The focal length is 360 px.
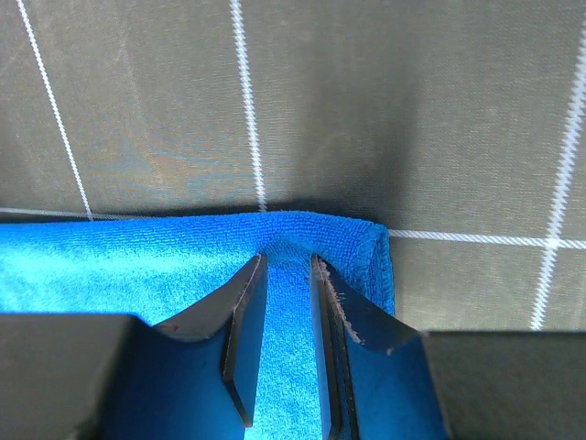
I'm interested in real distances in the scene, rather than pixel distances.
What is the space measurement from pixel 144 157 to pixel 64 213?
3.04 inches

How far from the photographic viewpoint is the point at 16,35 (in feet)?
0.546

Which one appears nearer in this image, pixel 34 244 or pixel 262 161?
pixel 262 161

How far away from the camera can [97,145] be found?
0.571 ft

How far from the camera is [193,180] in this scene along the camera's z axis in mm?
160

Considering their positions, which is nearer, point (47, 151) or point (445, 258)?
point (445, 258)

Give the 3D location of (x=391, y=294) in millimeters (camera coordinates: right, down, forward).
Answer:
(38, 29, 139)

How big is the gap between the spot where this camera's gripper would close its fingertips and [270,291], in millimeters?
18

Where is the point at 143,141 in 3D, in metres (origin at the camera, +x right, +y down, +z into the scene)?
(-0.069, -0.035, 0.163)

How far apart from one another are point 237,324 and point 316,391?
119 mm

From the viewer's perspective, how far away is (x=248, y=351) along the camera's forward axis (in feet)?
0.309

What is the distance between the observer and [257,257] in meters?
0.135

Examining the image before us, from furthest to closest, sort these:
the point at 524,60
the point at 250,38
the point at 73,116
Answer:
the point at 73,116 → the point at 250,38 → the point at 524,60

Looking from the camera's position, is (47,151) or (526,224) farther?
(47,151)

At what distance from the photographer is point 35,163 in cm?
19.7

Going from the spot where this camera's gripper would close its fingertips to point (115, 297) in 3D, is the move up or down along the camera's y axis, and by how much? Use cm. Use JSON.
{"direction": "down", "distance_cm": 2.6}

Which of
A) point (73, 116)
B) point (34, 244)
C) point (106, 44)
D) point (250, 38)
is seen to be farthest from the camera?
point (34, 244)

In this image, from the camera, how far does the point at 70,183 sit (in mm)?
192

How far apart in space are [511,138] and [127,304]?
0.655 ft

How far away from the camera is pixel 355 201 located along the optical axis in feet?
0.445

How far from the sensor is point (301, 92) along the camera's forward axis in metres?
0.127

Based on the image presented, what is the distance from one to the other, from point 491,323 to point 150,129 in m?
0.161

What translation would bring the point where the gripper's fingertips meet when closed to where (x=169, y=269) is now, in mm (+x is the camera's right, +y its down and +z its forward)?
(-59, 7, 28)

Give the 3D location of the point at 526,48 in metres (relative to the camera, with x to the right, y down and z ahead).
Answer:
(0.065, -0.048, 0.099)

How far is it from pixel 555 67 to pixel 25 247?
0.263 metres

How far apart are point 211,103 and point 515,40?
0.104 meters

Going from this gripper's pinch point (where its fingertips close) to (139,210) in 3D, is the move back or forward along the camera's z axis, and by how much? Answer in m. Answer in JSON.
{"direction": "forward", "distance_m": 0.031}
